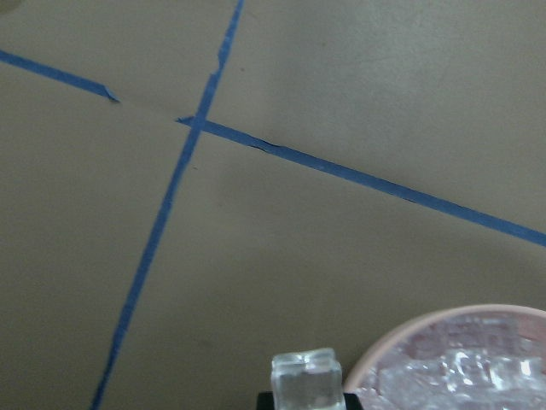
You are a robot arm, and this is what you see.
1. What distance separates the spot at pixel (480,377) from the camera?
A) 52.6cm
B) 25.5cm
B
2. How much is the distance from the spot at pixel (264,221) to the spot at pixel (480,377)?
A) 18.9cm
B) 27.7cm
C) 12.9cm
A
3. Please give distance of the spot at pixel (478,168) from the spot at pixel (496,360).
A) 23.4cm
B) 15.3cm
B
4. Which sits closer to the camera, the spot at pixel (496,360) or the spot at pixel (264,221), in this frame?
A) the spot at pixel (496,360)
B) the spot at pixel (264,221)
A
5. What is the distance between the camera and the spot at pixel (391,301)?
A) 15.8cm
B) 32.3cm
B
